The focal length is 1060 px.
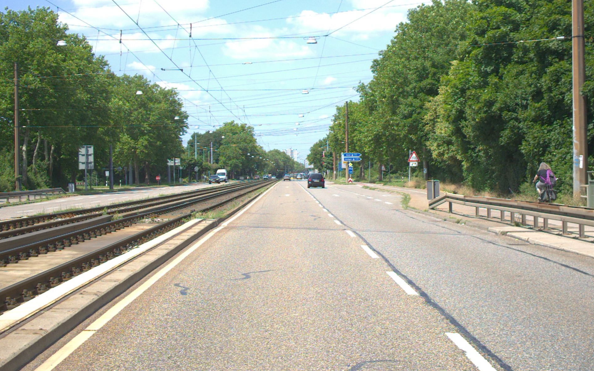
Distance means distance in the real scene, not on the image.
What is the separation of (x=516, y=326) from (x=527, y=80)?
3574cm

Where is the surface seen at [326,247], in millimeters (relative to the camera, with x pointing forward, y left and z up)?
(19953, -541, -1164)

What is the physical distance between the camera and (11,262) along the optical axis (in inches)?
653

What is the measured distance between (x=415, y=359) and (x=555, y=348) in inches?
53.8

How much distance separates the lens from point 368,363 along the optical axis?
8.27m

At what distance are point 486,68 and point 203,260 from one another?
38.2 meters

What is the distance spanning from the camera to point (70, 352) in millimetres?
8595

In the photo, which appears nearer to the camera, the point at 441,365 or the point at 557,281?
the point at 441,365

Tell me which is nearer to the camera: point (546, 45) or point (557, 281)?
point (557, 281)

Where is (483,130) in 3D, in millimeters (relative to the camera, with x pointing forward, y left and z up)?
(46908, -8237, 2426)

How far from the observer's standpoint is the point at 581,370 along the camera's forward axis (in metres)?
8.03

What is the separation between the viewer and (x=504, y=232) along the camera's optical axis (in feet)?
83.2

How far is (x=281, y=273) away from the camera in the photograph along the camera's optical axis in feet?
49.8

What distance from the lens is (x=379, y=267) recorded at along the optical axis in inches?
636

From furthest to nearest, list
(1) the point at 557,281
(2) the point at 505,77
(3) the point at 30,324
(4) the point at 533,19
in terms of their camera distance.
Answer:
(4) the point at 533,19 → (2) the point at 505,77 → (1) the point at 557,281 → (3) the point at 30,324

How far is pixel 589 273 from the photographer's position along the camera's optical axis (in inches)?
606

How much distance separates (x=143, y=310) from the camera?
1101 centimetres

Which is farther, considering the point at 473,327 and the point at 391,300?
the point at 391,300

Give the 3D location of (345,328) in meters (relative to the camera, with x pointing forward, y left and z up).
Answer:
(10.03, -0.46, -1.34)

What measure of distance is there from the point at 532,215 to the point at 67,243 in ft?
40.3

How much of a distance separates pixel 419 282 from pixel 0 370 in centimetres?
773

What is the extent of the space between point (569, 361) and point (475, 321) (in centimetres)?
222

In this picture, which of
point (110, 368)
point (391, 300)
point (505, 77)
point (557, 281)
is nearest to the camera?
point (110, 368)
